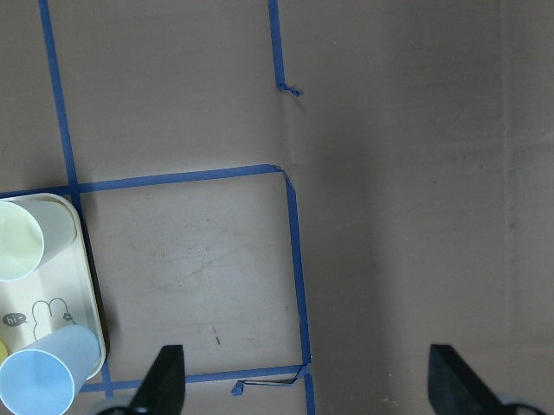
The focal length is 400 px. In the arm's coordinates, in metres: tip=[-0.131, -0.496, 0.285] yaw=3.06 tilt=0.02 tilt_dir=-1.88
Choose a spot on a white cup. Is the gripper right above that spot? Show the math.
White cup: pixel (28, 233)
Where the gripper would land: (291, 235)
Error right in the image ≈ -0.300 m
Error up in the image ≈ 0.009 m
Image right, in the arm's axes = (cos(yaw), sin(yaw)) = (cos(3.06), sin(3.06)) = (-0.997, 0.082)
Image up, in the arm's axes = (-sin(yaw), cos(yaw)) = (-0.082, -0.997)
Move = error right × image right + error up × image up = -0.300 × (-0.997, 0.082) + 0.009 × (-0.082, -0.997) = (0.298, -0.034) m
Target = tip + move = (-0.131, -0.496) + (0.298, -0.034) = (0.167, -0.530) m
Length of the move = √(0.298² + (-0.034)²) = 0.300 m
Lined up (within 0.02 m)? 0.300 ≥ 0.02, so no
